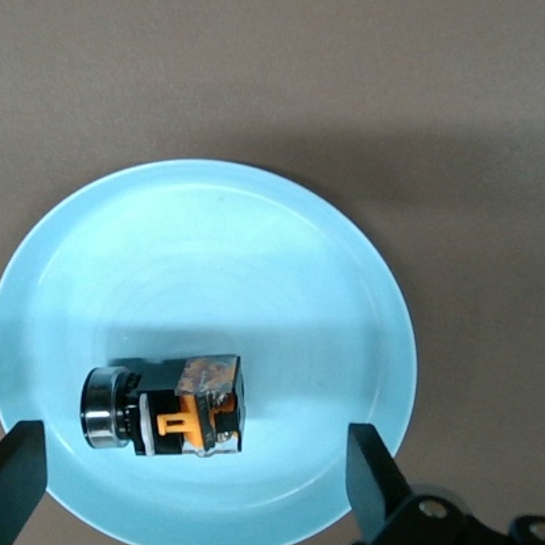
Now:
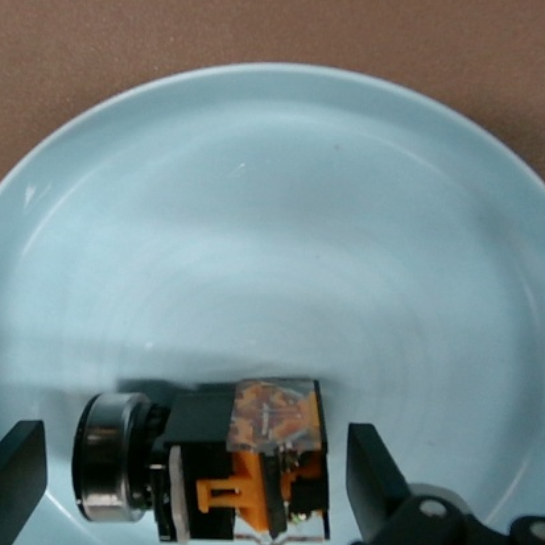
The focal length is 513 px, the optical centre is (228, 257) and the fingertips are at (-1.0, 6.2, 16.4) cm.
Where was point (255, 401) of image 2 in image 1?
[197, 369]
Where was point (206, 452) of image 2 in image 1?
[162, 396]
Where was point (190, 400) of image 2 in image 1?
[155, 369]
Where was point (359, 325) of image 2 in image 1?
[258, 311]
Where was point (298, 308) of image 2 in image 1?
[218, 304]
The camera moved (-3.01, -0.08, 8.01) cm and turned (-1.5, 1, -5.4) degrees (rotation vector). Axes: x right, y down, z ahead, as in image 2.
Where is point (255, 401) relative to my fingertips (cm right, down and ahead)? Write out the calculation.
Same point in image 1: (197, 369)
Lens distortion: small
Corrected for the turn = (197, 369) rotated by (1.5, -1, 5.4) degrees = (178, 351)
Disparity in x = 178 - 255 = -77 px
Pixels from centre = 178 - 228 = -50 px
Depth = (focal length × move right - pixels from centre × move ahead) / disparity = (513 × (-3.01) - (-50) × 8.01) / (-77) = (-1544.13 - (-400.5)) / (-77) = -1143.63 / (-77) = 14.9 cm
Right of the camera = (x - centre x) × depth / focal length = (255 - 228) × 14.9 / 513 = 0.8 cm
Down from the camera = (y - centre y) × depth / focal length = (401 - 257) × 14.9 / 513 = 4.2 cm
Offset = (right, down, depth) - fingertips = (0.8, 4.2, 14.9) - (-1.0, 6.2, 16.4) = (1.8, -2.0, -1.5) cm
If I closed now, would that point be between the fingertips? no
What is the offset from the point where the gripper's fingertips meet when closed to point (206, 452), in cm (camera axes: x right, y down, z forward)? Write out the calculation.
Same point in image 1: (162, 396)
Lens distortion: small
Corrected for the turn = (162, 396) rotated by (1.5, -1, 5.4) degrees = (141, 375)
Disparity in y = 375 - 452 = -77 px
Pixels from centre = 375 - 257 = 118 px
Depth = (focal length × move down - pixels from centre × move ahead) / disparity = (513 × (-0.08) - 118 × 8.01) / (-77) = (-41.04 - 945.18) / (-77) = -986.22 / (-77) = 12.8 cm
Right of the camera = (x - centre x) × depth / focal length = (206 - 228) × 12.8 / 513 = -0.5 cm
Down from the camera = (y - centre y) × depth / focal length = (452 - 257) × 12.8 / 513 = 4.9 cm
Offset = (right, down, depth) - fingertips = (-0.5, 4.9, 12.8) - (-1.0, 6.2, 16.4) = (0.5, -1.3, -3.6) cm
If I closed now, would that point be between the fingertips? maybe
